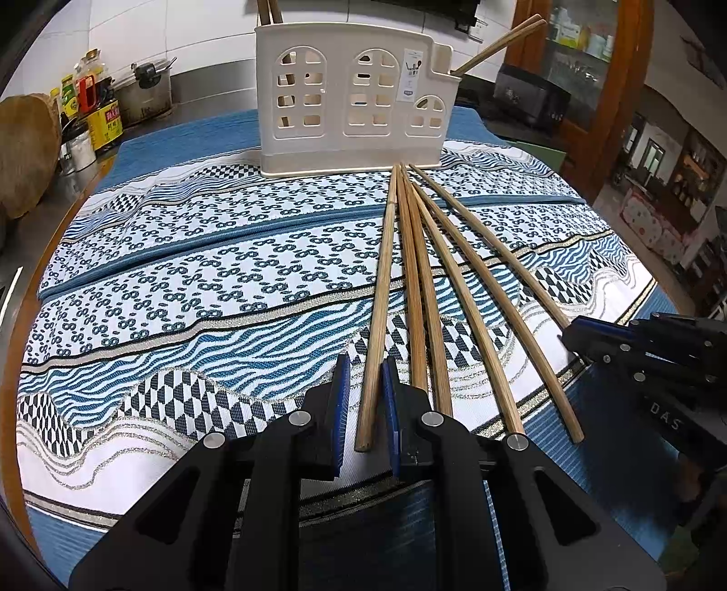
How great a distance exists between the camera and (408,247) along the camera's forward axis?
17.7cm

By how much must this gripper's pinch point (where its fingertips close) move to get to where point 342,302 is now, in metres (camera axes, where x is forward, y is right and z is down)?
(0.022, -0.013, -0.031)

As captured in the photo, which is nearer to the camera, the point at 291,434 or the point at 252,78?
the point at 291,434

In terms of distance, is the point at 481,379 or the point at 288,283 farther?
the point at 288,283

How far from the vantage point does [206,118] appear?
33.0 cm

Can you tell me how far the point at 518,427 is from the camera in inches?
4.34

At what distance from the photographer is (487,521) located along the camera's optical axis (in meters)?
0.040

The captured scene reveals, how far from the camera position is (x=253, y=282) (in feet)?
0.506

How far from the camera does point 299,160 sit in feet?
0.747

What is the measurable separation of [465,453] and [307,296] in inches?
4.52

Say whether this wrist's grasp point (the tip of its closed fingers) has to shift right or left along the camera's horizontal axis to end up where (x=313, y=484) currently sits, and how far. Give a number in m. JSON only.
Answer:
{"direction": "left", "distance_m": 0.021}

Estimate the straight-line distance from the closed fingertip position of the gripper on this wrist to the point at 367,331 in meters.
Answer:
0.020

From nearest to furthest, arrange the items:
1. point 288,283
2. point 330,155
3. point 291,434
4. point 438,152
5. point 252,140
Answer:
point 291,434, point 288,283, point 330,155, point 438,152, point 252,140

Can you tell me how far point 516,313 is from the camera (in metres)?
0.155

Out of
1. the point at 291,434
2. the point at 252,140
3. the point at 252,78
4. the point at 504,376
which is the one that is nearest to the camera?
the point at 291,434

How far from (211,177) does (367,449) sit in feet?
0.870

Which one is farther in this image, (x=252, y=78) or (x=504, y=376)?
(x=252, y=78)

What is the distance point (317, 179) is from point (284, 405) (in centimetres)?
19.4

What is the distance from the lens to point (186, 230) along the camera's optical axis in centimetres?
17.4

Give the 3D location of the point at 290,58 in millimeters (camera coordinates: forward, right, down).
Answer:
(153, -59, -181)

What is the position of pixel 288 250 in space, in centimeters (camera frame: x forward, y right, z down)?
(17.6, -5.1, -2.9)

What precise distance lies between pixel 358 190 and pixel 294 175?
0.210ft

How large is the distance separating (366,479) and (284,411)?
0.046 metres

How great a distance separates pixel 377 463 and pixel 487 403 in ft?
0.203

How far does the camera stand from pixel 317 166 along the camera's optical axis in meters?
0.237

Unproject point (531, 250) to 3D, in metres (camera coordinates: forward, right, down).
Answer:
(0.204, 0.138, -0.037)

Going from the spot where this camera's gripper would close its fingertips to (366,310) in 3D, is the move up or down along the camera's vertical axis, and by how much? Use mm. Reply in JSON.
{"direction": "up", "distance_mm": 26}
